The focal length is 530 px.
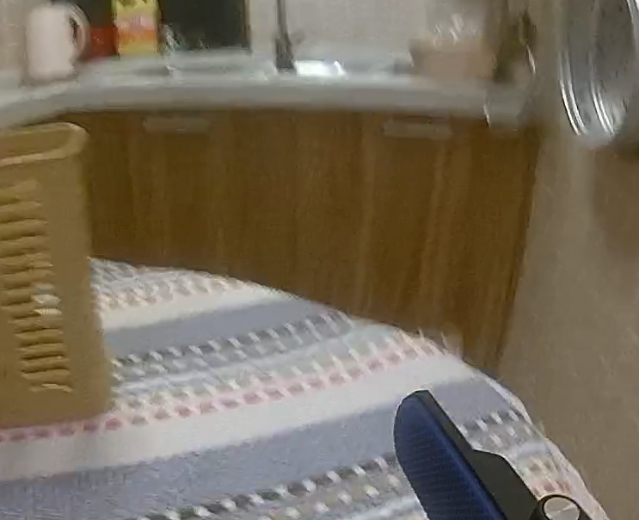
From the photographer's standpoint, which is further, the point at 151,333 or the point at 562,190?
the point at 562,190

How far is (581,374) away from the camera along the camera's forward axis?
2.551 feet

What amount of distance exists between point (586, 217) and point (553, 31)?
0.361m

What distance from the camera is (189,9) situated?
1.548m

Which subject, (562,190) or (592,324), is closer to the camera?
(592,324)

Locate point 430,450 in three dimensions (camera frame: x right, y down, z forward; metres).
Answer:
(0.023, 0.036, 0.096)

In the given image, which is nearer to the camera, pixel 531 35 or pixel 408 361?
pixel 408 361

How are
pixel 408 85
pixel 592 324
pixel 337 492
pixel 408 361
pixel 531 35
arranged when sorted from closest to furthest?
1. pixel 337 492
2. pixel 408 361
3. pixel 592 324
4. pixel 531 35
5. pixel 408 85

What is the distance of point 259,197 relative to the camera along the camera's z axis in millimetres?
1123

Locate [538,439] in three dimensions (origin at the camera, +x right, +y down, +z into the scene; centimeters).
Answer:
(12.9, 9.8, 27.1)

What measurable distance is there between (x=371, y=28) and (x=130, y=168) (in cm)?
85.5

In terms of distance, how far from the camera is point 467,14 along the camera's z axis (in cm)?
115.9

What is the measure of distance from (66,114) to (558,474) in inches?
45.69

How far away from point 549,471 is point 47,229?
0.277m

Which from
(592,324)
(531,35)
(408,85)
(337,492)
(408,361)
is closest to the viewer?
(337,492)

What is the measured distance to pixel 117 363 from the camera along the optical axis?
307mm

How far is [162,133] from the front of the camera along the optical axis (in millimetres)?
1080

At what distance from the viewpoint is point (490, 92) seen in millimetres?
995

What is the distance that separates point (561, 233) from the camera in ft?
3.001

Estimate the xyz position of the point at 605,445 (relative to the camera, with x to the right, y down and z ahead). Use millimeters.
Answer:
(426, 253, 648)

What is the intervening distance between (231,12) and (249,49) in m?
0.139

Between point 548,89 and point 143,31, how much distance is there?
126.2 centimetres

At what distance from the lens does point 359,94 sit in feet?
3.334
